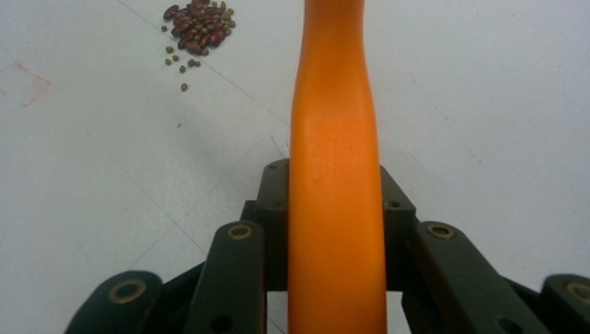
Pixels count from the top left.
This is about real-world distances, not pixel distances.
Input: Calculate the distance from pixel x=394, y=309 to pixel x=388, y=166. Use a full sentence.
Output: The actual distance between pixel x=394, y=309 and pixel x=388, y=166 is close to 81 mm.
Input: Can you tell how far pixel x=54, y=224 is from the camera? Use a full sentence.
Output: Along the camera's viewing axis, pixel x=54, y=224 is 177 mm out.
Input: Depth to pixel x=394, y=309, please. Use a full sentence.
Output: Pixel x=394, y=309 appears at a camera distance of 155 mm.
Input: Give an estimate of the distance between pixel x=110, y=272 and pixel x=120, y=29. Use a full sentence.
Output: As the crow flies, pixel x=110, y=272 to pixel x=120, y=29 is 187 mm.
